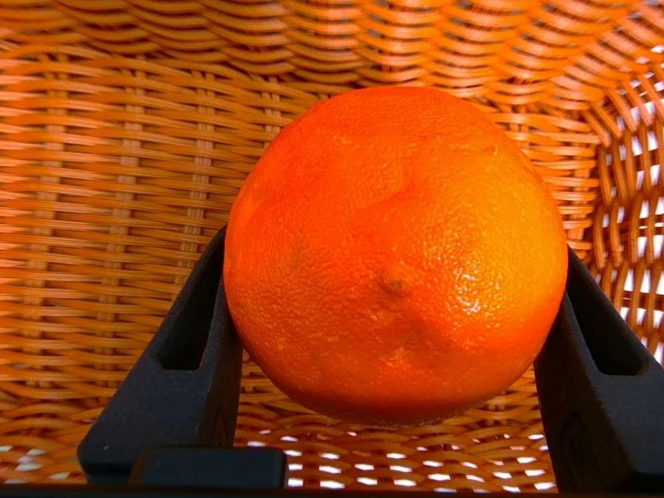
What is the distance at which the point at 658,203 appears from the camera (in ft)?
0.518

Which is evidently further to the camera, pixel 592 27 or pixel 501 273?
pixel 592 27

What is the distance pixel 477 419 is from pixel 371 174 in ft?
0.454

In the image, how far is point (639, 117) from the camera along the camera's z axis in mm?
164

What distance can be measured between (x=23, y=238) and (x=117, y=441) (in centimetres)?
13.0

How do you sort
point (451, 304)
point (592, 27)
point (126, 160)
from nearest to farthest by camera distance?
point (451, 304) → point (592, 27) → point (126, 160)

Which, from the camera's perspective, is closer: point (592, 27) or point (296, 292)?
point (296, 292)

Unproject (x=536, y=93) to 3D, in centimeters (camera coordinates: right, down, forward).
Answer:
(7.9, -6.0, 17.1)

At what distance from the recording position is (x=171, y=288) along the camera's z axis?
17.1 cm

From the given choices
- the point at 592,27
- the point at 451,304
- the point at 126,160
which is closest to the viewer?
the point at 451,304

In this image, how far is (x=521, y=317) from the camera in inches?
2.86

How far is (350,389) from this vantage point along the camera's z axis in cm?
7.5

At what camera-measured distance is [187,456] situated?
61mm

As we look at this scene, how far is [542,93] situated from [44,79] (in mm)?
185

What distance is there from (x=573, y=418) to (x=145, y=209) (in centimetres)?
15.0

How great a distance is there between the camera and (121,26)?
6.02 inches

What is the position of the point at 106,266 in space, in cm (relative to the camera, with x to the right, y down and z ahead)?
(-8.4, 0.7, 16.8)

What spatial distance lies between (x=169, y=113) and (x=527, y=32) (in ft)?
0.415

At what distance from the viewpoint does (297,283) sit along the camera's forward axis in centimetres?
7.3

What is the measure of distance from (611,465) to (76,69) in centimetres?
19.3

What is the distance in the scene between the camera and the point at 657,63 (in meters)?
0.149

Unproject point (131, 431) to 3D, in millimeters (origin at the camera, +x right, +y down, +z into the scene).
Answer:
(-31, 28, 69)

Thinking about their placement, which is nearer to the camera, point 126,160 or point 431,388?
point 431,388
